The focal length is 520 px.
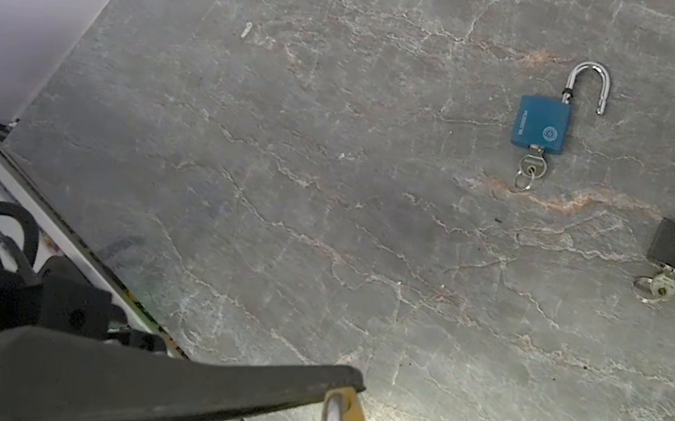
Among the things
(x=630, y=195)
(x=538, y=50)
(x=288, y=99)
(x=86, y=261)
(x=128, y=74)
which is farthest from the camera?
(x=128, y=74)

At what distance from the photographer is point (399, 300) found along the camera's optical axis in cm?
39.1

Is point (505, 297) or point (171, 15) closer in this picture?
point (505, 297)

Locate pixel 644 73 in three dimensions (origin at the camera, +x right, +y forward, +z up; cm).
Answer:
(22.2, 33.8, 9.4)

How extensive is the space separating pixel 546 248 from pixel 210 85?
337mm

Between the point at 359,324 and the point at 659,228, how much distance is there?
22.5 centimetres

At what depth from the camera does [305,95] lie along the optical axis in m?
0.473

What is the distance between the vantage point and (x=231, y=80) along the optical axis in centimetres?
51.4

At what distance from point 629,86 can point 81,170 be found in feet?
1.630

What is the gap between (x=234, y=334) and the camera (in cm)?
45.2

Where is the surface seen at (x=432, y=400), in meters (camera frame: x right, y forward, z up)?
(0.068, 0.363, -0.124)

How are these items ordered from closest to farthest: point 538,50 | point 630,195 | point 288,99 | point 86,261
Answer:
point 630,195, point 538,50, point 288,99, point 86,261

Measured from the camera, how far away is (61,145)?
0.591 metres

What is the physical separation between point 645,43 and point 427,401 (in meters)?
0.291

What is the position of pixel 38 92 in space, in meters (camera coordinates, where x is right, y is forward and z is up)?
(-0.307, 0.671, 0.120)

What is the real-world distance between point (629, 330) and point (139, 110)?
469 millimetres

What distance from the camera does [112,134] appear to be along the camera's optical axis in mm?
565

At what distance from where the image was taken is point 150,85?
55.8 centimetres

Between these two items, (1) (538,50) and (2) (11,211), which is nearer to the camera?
(1) (538,50)

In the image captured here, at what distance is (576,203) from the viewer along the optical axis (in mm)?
343

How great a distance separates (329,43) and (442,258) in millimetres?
210

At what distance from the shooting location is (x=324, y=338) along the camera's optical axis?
16.26 inches

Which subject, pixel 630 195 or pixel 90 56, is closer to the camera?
pixel 630 195
